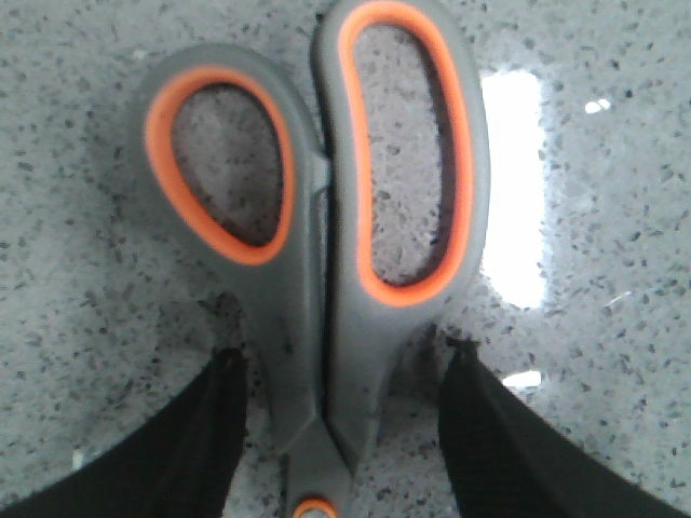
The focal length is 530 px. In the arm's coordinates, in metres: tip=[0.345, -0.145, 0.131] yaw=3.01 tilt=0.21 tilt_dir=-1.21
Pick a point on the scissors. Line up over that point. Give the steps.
Scissors: at (329, 334)
Where the gripper would land: (346, 375)
Error right in the image ~ -0.004 m
Error up in the image ~ 0.010 m
Image right, in the arm's axes = (cos(yaw), sin(yaw)) = (cos(3.01), sin(3.01)) = (-0.991, 0.131)
Image up, in the arm's axes = (-sin(yaw), cos(yaw)) = (-0.131, -0.991)
Move = error right * image right + error up * image up = -0.004 * (-0.991, 0.131) + 0.010 * (-0.131, -0.991) = (0.003, -0.010) m
Target = tip + move = (0.345, -0.145) + (0.003, -0.010) = (0.348, -0.155) m
Distance to move = sqrt(0.003**2 + (-0.010)**2) = 0.010 m
Already lined up (within 0.02 m)? 0.010 < 0.02, so yes
